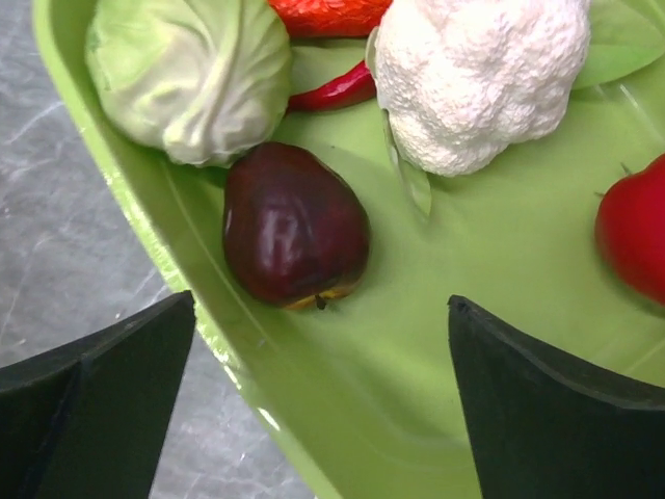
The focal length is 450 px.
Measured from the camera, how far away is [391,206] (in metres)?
0.265

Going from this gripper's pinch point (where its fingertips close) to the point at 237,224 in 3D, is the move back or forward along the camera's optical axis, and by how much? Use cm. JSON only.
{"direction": "forward", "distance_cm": 5.8}

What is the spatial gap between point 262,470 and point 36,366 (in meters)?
0.201

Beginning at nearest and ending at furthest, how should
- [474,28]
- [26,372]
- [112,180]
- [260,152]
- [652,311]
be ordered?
[26,372], [474,28], [112,180], [260,152], [652,311]

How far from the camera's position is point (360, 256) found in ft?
0.689

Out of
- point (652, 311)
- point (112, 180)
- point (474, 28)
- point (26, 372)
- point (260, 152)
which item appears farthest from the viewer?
point (652, 311)

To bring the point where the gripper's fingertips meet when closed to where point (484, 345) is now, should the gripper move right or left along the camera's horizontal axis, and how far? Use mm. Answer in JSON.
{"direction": "right", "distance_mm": 42}

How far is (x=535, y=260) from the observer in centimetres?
25.5

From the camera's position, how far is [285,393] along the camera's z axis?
0.197 metres

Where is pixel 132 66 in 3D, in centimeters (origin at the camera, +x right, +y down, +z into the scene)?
(-8.5, -7.8, 19.1)

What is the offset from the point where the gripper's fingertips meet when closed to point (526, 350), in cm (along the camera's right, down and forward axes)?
(4.6, 0.3, -5.5)

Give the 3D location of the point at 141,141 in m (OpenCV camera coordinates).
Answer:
(-0.091, -0.051, 0.215)

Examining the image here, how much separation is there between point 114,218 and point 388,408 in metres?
0.200

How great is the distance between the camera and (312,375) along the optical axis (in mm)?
232

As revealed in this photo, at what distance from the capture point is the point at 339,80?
0.259 meters

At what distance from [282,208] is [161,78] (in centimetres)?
7.5

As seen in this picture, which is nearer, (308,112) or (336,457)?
(336,457)

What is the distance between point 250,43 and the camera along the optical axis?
203 millimetres

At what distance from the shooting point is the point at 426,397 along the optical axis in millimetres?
251

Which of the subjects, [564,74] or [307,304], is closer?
[564,74]

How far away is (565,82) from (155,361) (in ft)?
0.644

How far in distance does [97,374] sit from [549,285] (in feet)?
0.773

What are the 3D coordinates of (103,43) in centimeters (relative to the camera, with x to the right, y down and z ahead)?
(-10.0, -9.0, 19.6)

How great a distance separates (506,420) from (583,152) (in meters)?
0.217

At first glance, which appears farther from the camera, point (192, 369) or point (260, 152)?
point (192, 369)

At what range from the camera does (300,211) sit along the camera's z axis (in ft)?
0.657

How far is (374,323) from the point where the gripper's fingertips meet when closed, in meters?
0.115
